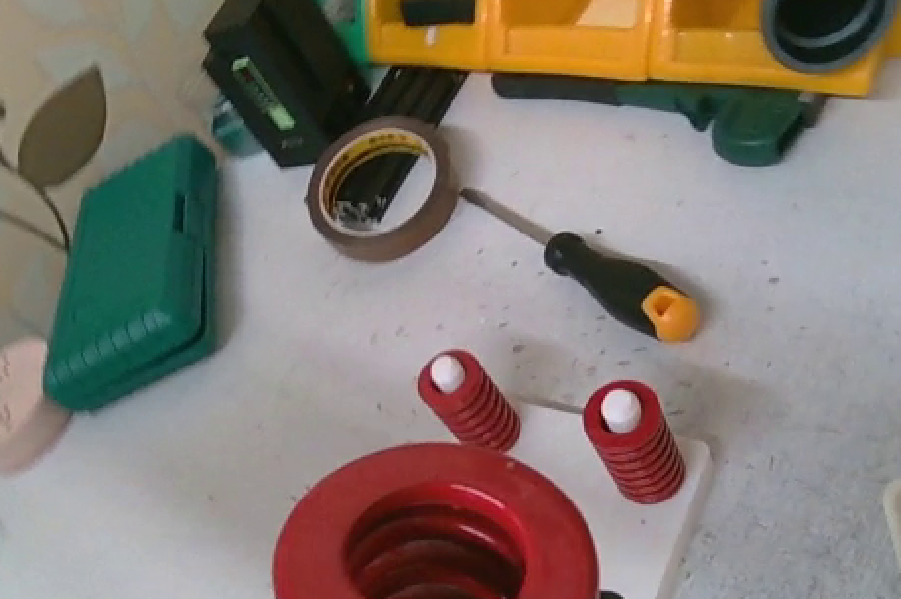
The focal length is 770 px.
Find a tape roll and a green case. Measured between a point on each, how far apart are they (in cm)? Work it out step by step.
Tape roll: at (385, 134), depth ~ 50.3 cm
Green case: at (137, 316), depth ~ 48.9 cm
Offset across the image ~ 19.9 cm
Depth offset = 50.3 - 48.9 = 1.4 cm
Total distance = sqrt(offset across the image**2 + depth offset**2) = sqrt(19.9**2 + 1.4**2) = 19.9 cm
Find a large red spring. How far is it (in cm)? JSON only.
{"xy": [438, 568], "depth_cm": 9.3}
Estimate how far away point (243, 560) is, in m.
0.407
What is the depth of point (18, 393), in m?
0.535
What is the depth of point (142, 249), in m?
0.533
